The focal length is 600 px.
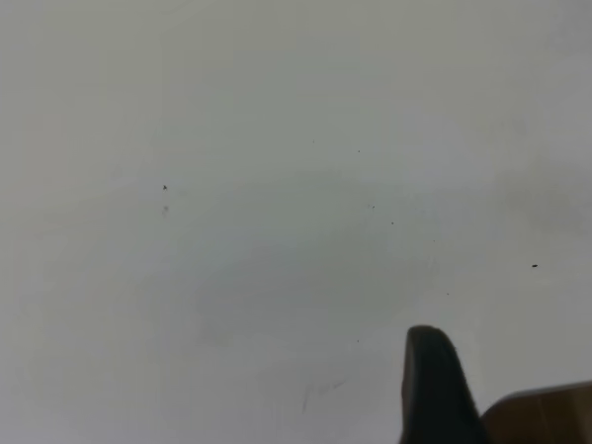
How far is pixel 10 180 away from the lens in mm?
510

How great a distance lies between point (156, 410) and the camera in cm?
42.0

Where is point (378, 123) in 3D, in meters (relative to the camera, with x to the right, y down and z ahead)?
(0.070, -0.084, 0.515)

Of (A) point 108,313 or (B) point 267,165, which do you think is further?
(B) point 267,165

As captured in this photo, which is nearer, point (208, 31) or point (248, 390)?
point (248, 390)

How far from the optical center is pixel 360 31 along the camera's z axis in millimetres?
563

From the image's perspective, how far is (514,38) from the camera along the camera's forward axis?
0.55 m

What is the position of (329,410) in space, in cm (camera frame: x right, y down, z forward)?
(2.3, 12.9, 41.2)

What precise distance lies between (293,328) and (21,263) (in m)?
0.22

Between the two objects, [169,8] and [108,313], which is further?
[169,8]

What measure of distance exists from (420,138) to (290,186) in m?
0.12

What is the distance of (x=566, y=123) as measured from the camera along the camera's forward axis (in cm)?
50.2

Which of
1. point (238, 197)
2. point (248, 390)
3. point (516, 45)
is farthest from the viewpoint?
point (516, 45)

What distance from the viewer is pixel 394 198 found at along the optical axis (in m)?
0.48

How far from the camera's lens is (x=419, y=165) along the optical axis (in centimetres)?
49.3

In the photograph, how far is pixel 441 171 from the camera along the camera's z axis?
0.49 meters

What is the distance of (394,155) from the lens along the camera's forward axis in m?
0.50

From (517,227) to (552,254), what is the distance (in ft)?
0.10

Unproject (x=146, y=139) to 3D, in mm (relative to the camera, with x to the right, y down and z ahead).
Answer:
(-127, -70, 522)

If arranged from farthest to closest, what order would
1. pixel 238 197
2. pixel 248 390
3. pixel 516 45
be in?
pixel 516 45, pixel 238 197, pixel 248 390

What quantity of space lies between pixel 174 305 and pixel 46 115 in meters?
0.22

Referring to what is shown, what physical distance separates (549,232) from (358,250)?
0.474 feet
